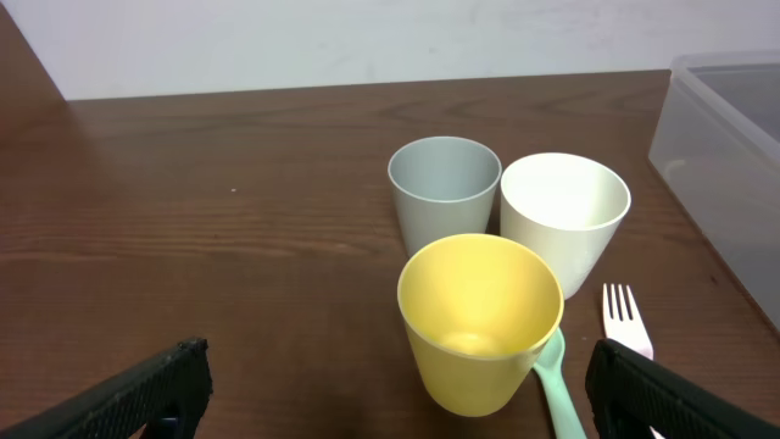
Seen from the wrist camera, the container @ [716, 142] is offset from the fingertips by 244 mm right.
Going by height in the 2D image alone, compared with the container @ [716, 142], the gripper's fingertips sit lower.
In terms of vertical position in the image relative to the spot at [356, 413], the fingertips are further up.
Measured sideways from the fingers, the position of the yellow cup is 54 mm right.
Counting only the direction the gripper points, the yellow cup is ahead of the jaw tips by 123 mm.
